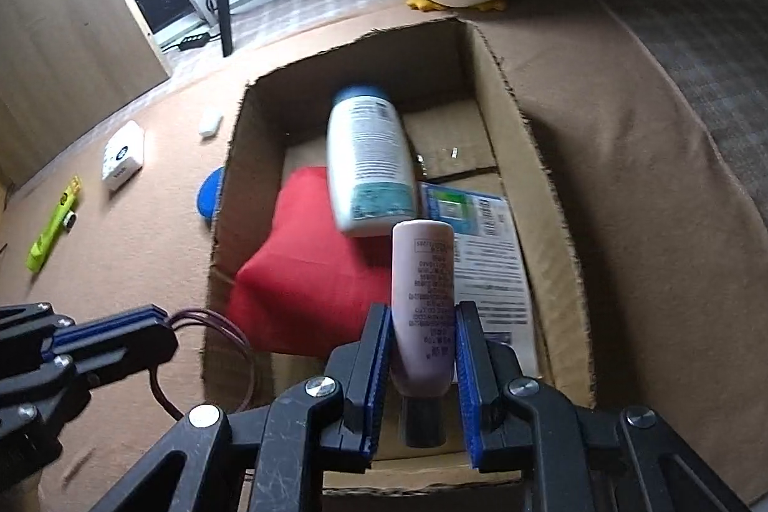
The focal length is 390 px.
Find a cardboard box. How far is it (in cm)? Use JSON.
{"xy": [438, 70], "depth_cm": 27.3}
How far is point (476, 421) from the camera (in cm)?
7.3
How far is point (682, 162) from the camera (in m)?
0.223
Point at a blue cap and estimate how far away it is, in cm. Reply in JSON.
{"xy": [348, 92], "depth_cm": 26.4}
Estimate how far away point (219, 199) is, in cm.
20.5
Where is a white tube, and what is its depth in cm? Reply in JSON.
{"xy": [421, 244], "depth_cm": 11.8}
